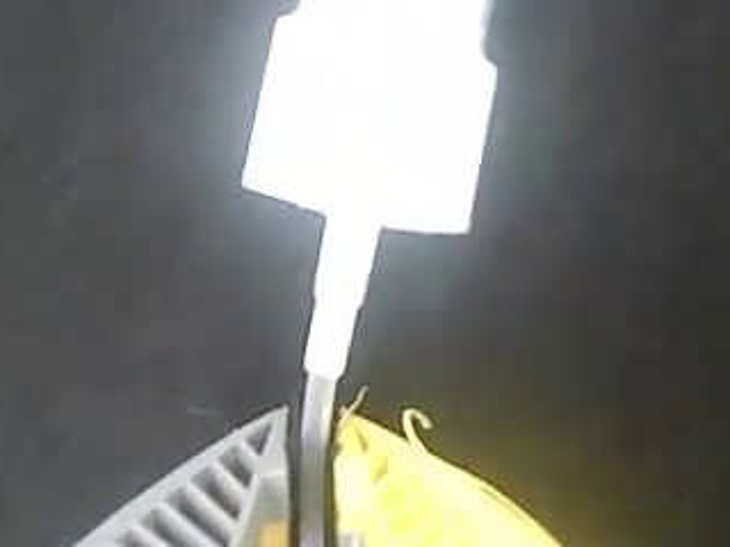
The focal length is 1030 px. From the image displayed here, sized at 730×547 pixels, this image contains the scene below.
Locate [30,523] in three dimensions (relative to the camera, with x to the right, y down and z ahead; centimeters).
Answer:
(-4.2, 3.1, 13.2)

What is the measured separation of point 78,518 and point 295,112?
2.35 inches

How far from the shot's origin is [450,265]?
12.8cm

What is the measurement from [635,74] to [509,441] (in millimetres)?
48

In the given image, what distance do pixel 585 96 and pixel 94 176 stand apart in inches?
2.31

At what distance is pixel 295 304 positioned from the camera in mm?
128

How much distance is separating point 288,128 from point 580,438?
0.182 feet

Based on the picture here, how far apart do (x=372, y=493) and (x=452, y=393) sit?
2.3cm

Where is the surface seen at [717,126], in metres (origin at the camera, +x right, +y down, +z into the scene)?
(0.043, -0.018, 0.125)

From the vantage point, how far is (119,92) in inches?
4.79

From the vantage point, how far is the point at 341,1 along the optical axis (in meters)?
0.111

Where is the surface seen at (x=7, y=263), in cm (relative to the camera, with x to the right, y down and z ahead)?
(-4.2, -0.1, 12.5)

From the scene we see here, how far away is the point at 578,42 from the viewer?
0.122 m

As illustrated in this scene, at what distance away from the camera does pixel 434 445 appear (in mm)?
132

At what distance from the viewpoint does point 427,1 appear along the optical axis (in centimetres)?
11.1

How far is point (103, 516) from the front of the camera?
13.2 cm

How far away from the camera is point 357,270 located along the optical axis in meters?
0.118
